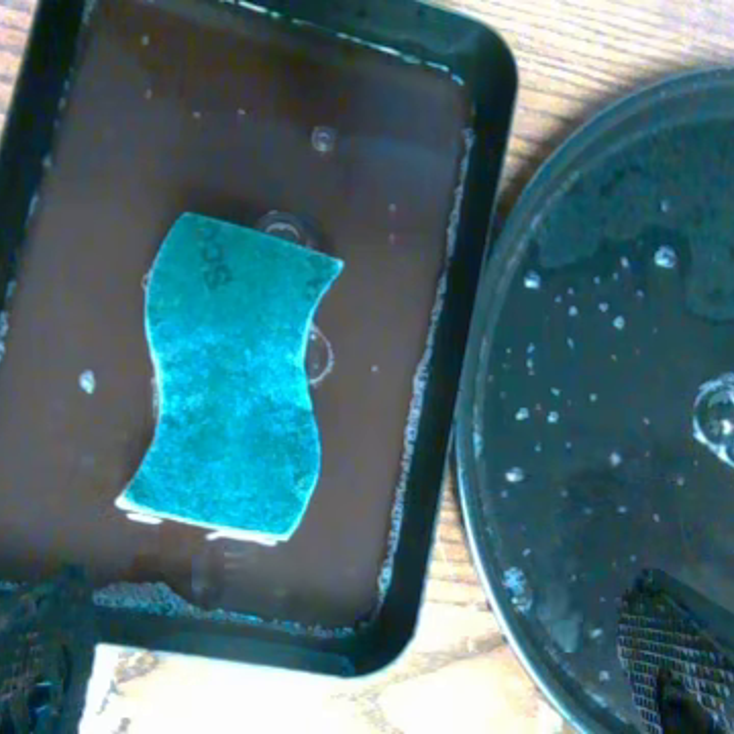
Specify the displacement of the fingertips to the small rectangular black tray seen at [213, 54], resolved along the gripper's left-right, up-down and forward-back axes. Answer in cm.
left by 6.3 cm / up by 6.9 cm / forward by 24.1 cm
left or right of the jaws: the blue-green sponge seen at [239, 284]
left
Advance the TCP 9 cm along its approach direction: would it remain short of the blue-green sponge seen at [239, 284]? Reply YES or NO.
YES
